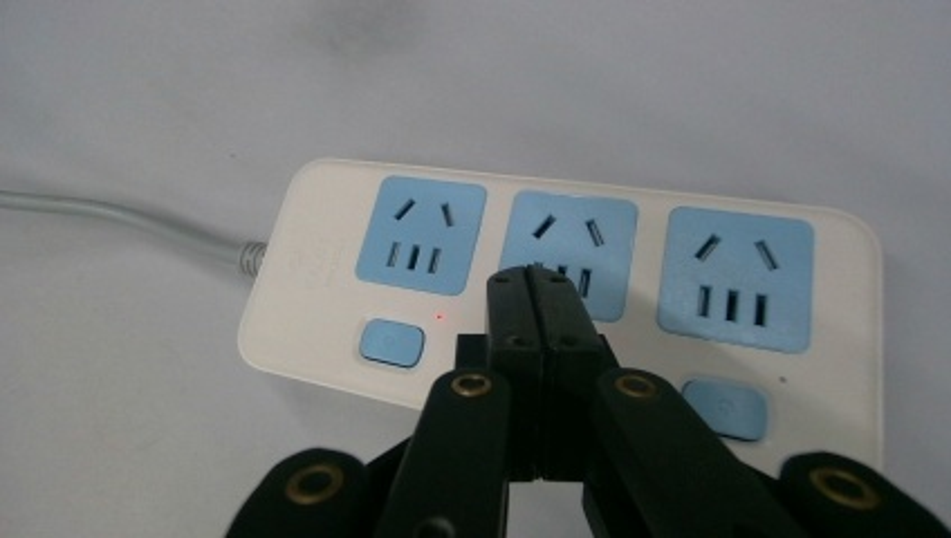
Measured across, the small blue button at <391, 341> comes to 1.0 cm.
